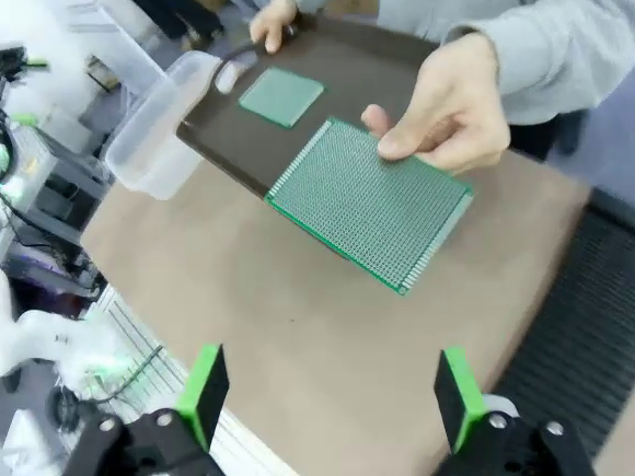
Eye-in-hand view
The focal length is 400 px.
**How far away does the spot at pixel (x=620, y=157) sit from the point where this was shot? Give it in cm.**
126.1 cm

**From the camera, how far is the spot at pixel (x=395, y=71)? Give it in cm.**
47.0 cm

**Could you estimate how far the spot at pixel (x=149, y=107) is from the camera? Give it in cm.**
79.4 cm

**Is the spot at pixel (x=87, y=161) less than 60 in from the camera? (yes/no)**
no

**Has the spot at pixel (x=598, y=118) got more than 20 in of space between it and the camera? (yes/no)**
yes

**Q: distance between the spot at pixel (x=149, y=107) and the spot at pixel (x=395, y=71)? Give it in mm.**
583 mm

